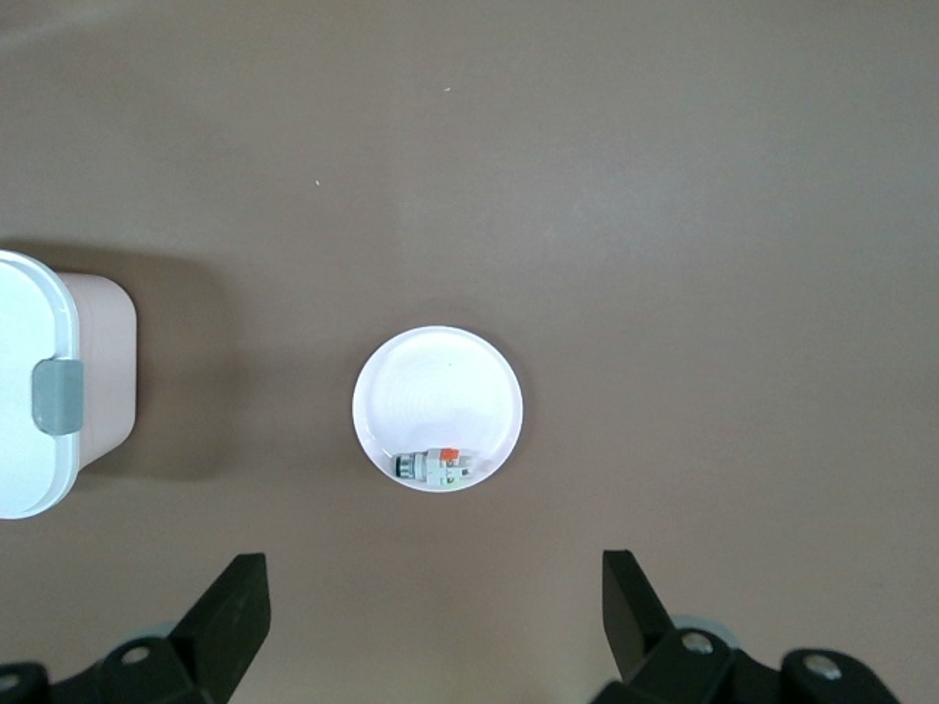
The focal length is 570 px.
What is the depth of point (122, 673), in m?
0.098
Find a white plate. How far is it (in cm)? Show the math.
Location: (440, 382)
Edge pixels: (352, 409), (523, 409)
Size in pixels = 523 - 352 = 171 px
Physical size ≈ 18.5 cm
Depth = focal length · physical size / size in pixels = 570 · 18.5 / 171 = 61.7 cm
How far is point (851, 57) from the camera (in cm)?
56.8
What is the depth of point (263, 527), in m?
0.659
